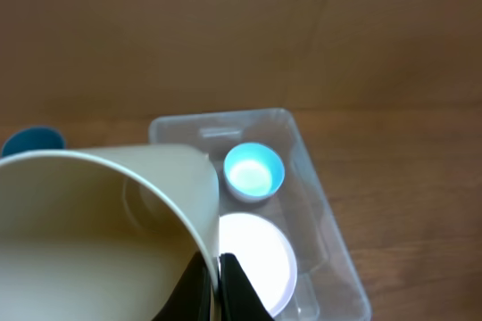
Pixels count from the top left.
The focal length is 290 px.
[INFO] the light blue bowl at (254,170) width (real) (inches): 4.7
[INFO] the light blue bowl at (254,170) observed depth (inches): 24.3
